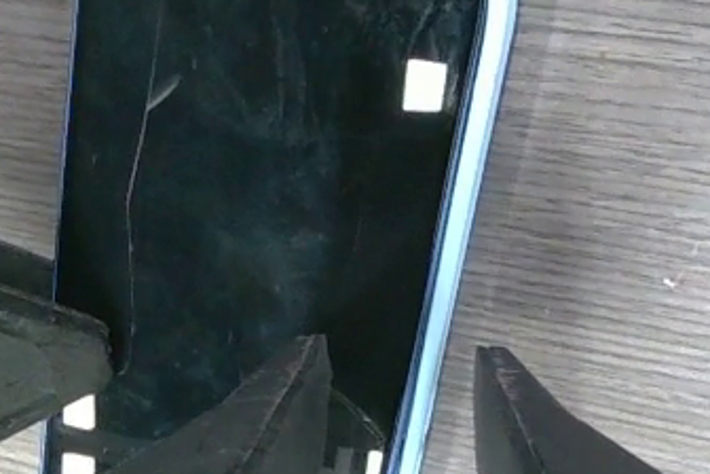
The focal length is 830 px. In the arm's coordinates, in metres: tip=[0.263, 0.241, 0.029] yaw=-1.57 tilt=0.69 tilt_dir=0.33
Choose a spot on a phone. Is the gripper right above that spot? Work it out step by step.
Phone: at (292, 45)
Going straight down, the gripper lands at: (395, 367)
Offset right in the image ≈ -0.017 m
Offset up in the image ≈ 0.056 m
Image right, in the arm's axes = (cos(yaw), sin(yaw)) = (cos(-1.57), sin(-1.57)) = (0.001, -1.000)
Image up, in the arm's axes = (-sin(yaw), cos(yaw)) = (1.000, 0.001)
Move = offset right · image right + offset up · image up = -0.017 · (0.001, -1.000) + 0.056 · (1.000, 0.001) = (0.056, 0.017) m
New position = tip + move = (0.263, 0.241) + (0.056, 0.017) = (0.319, 0.258) m
Distance to move = √(0.056² + 0.017²) = 0.059 m
Lined up (within 0.02 m)? 0.059 ≥ 0.02, so no
